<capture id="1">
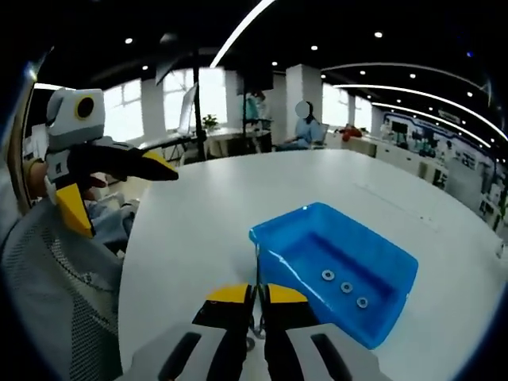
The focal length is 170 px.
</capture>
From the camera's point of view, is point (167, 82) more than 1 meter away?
yes
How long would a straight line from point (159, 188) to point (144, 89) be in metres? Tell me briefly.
Looks like 4.24 meters.
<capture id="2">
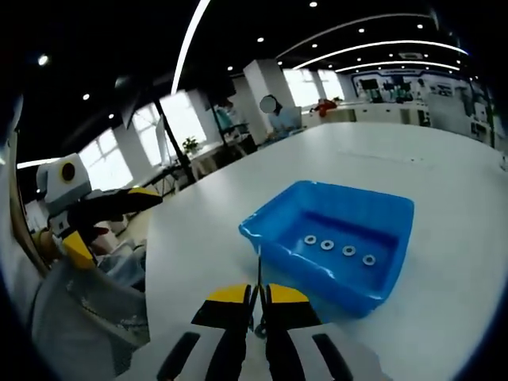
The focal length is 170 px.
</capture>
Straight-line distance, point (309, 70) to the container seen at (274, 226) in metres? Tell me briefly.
~6.34 meters
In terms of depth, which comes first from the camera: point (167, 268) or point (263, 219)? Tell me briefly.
Should be point (263, 219).
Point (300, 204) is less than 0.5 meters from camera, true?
yes
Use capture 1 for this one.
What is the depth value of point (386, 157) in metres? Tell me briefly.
The depth is 1.87 meters.
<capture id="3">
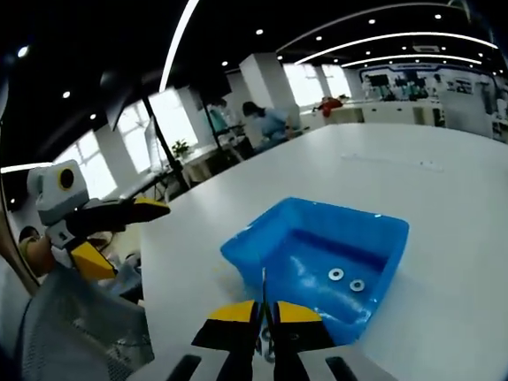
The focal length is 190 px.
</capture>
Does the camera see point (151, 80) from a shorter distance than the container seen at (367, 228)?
no
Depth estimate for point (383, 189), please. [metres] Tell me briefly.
Estimated at 0.28 meters.
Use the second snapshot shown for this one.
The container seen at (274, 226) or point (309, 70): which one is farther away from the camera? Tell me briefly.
The farther one is point (309, 70).
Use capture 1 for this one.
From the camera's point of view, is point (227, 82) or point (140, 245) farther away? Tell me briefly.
Point (227, 82) is further away.
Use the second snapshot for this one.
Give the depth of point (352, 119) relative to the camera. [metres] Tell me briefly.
Depth: 2.21 meters.
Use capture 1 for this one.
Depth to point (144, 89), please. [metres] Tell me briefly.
Close to 2.64 meters.
